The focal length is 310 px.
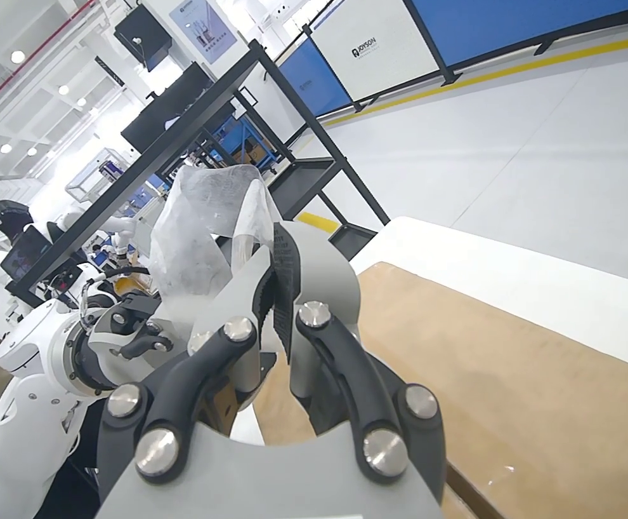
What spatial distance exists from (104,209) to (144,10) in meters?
3.936

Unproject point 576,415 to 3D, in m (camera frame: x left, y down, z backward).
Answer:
(-0.159, 0.095, -0.202)

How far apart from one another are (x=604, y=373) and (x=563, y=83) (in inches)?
82.03

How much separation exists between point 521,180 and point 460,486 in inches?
59.26

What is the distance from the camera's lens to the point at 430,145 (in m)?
2.049

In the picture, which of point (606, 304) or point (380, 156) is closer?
point (606, 304)

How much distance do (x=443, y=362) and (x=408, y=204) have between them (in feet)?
5.161

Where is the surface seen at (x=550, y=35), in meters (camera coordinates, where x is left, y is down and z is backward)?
(-1.457, -1.353, -1.815)

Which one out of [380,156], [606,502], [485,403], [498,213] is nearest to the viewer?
[606,502]

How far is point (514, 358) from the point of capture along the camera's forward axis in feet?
0.806

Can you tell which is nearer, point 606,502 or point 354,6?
point 606,502

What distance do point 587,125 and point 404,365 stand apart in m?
1.685

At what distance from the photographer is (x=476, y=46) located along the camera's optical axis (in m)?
2.175

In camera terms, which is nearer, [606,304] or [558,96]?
[606,304]

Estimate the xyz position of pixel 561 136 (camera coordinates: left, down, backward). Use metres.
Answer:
(-1.113, -0.538, -1.407)

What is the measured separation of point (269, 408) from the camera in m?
0.367

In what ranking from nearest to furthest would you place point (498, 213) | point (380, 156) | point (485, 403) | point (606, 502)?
point (606, 502) < point (485, 403) < point (498, 213) < point (380, 156)

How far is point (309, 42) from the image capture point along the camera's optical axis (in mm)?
3186

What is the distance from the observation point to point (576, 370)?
21.9 centimetres

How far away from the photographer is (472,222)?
1.392 m

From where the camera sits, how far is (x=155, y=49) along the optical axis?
3213mm

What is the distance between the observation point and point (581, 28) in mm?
1686

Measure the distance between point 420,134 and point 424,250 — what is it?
190.7cm
